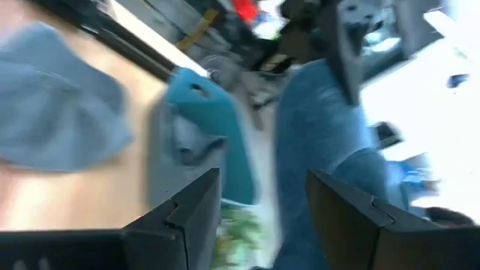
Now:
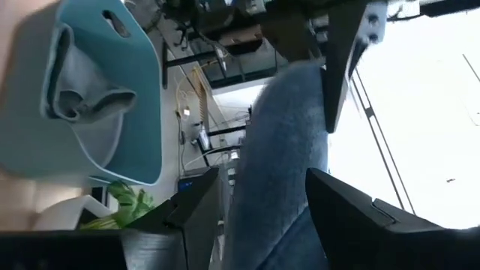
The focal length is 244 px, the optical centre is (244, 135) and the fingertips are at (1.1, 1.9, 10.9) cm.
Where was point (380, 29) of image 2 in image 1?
[374, 9]
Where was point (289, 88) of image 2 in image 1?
[299, 85]
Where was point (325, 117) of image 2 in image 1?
[341, 94]
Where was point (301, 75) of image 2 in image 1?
[307, 72]
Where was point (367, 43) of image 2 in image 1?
[367, 22]
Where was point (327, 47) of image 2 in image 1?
[323, 45]
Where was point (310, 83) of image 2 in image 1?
[318, 74]
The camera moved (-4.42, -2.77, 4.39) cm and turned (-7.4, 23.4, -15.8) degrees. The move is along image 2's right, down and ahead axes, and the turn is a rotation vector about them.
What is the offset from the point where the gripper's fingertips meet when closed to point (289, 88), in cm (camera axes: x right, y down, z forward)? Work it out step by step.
In image 1: (299, 85)
Lens distortion: small
Corrected for the turn = (299, 85) rotated by (7.4, -23.4, 15.8) degrees = (215, 56)
Disparity in x = 215 - 289 = -74 px
Pixels from centre = 215 - 244 = -29 px
Depth = (focal length · move right - pixels from centre · move ahead) / disparity = (244 · (-4.42) - (-29) · 4.39) / (-74) = (-1078.48 - (-127.31)) / (-74) = -951.17 / (-74) = 12.9 cm
Right of the camera = (x - centre x) · depth / focal length = (289 - 244) · 12.9 / 244 = 2.4 cm
Down from the camera = (y - centre y) · depth / focal length = (88 - 135) · 12.9 / 244 = -2.5 cm
Offset = (right, down, depth) - fingertips = (2.4, -2.5, 12.9) - (1.1, 1.9, 10.9) = (1.3, -4.4, 2.0) cm
Between the fingers? no
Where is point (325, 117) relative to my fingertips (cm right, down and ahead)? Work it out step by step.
In image 1: (341, 94)
Lens distortion: small
Corrected for the turn = (341, 94) rotated by (7.4, -23.4, 15.8) degrees = (250, 79)
Disparity in x = 250 - 325 = -75 px
Pixels from centre = 250 - 244 = 6 px
Depth = (focal length · move right - pixels from centre · move ahead) / disparity = (244 · (-4.42) - 6 · 4.39) / (-75) = (-1078.48 - 26.34) / (-75) = -1104.82 / (-75) = 14.7 cm
Right of the camera = (x - centre x) · depth / focal length = (325 - 244) · 14.7 / 244 = 4.9 cm
Down from the camera = (y - centre y) · depth / focal length = (117 - 135) · 14.7 / 244 = -1.1 cm
Offset = (right, down, depth) - fingertips = (4.9, -1.1, 14.7) - (1.1, 1.9, 10.9) = (3.8, -3.0, 3.8) cm
Between the fingers? no
